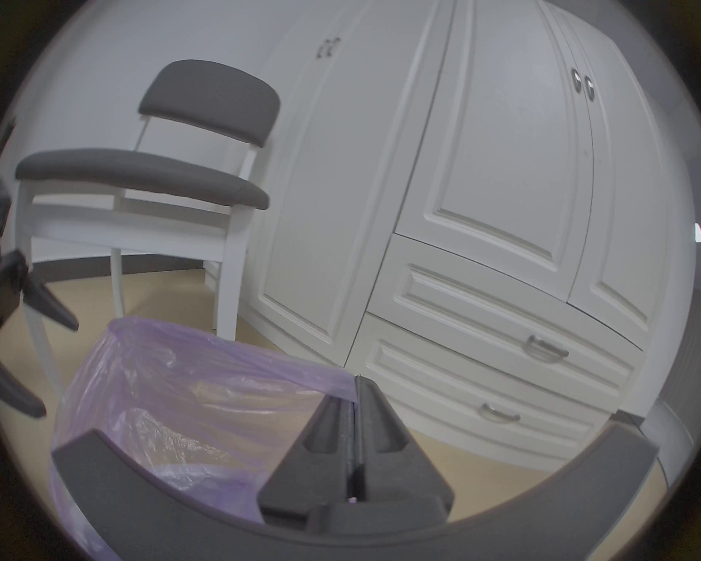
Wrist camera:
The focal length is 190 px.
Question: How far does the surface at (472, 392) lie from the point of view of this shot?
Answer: about 13.6 inches

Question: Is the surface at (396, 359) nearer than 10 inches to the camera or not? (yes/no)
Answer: no

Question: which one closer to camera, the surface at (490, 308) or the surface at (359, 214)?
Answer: the surface at (490, 308)

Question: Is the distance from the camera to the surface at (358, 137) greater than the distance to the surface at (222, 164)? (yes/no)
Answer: no

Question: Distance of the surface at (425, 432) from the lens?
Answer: about 16.0 inches

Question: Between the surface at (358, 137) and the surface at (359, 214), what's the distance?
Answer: about 8.0 inches

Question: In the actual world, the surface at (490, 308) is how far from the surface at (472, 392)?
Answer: about 7.9 inches

